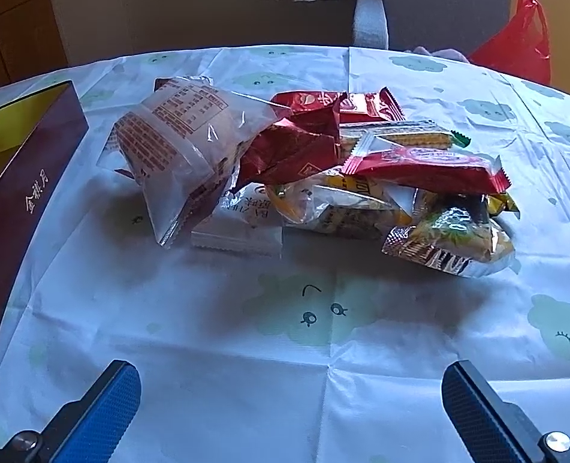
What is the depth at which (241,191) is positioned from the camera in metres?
0.22

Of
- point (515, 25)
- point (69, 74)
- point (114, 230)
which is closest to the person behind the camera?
point (114, 230)

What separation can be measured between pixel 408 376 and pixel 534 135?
0.29 metres

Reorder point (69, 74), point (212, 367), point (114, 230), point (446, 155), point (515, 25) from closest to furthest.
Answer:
1. point (212, 367)
2. point (446, 155)
3. point (114, 230)
4. point (69, 74)
5. point (515, 25)

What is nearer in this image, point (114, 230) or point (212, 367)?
point (212, 367)

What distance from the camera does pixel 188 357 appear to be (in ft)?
0.52

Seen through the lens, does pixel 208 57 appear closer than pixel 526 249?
No

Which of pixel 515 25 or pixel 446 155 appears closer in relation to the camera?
pixel 446 155

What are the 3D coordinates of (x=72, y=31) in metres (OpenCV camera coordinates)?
(-1.031, -0.987, 1.379)

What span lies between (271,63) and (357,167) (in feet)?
0.90

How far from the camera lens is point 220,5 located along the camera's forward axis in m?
1.21

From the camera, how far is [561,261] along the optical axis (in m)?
0.19

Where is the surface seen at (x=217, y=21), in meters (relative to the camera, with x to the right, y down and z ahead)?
(-0.264, -0.829, 1.265)

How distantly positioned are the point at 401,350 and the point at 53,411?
16.8cm

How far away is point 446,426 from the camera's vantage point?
0.13 meters

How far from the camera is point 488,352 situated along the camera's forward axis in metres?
0.15

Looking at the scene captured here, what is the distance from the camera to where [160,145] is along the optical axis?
197 millimetres

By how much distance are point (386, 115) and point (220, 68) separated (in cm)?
21.8

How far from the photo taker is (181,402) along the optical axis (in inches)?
5.59

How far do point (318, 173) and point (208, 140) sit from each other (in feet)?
0.21

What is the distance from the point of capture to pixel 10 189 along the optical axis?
0.19 m

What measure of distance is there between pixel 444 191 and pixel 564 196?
0.478 ft

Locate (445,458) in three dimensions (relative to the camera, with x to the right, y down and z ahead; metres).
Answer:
(0.065, 0.091, 0.118)
